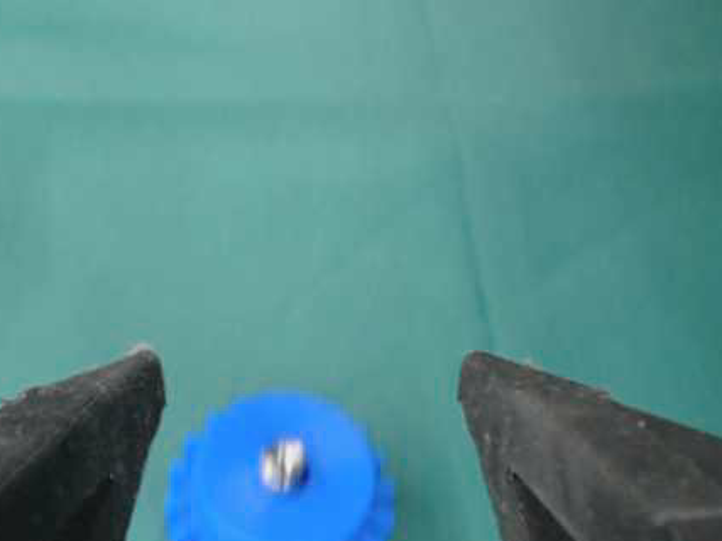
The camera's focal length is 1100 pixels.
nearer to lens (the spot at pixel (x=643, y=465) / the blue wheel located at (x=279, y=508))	The spot at pixel (x=643, y=465).
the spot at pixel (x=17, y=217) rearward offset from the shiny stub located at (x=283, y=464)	0.09 m.
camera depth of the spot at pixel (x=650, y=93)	0.45 m.
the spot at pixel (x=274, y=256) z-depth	0.38 m.
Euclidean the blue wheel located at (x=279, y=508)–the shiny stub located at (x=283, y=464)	0.01 m.
